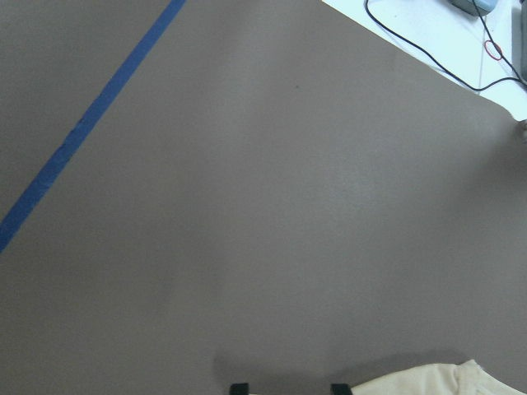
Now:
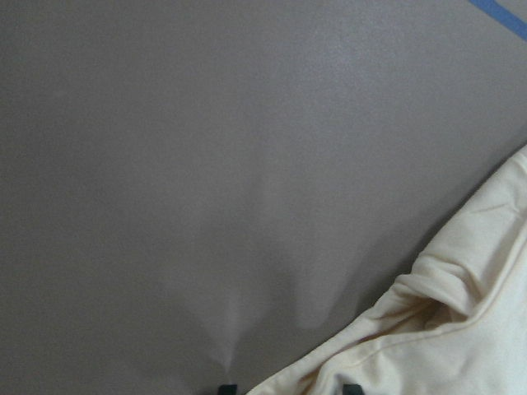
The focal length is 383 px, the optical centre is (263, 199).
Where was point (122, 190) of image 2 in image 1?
out of view
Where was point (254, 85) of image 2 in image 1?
out of view
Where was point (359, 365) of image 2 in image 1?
out of view
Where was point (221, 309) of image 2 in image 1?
out of view
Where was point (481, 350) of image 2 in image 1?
out of view
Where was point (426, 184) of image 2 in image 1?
out of view
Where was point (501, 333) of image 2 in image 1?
out of view
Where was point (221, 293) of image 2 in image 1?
out of view
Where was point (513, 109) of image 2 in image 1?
out of view
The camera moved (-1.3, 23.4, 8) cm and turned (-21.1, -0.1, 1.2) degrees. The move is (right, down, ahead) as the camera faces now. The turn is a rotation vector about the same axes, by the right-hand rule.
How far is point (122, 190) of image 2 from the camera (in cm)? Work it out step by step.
Same point in image 1: out of view, so can't triangulate
Depth by eye ≈ 14.4 cm
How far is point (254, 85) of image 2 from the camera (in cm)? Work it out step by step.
Same point in image 1: out of view, so can't triangulate
Depth by eye ≈ 16.2 cm
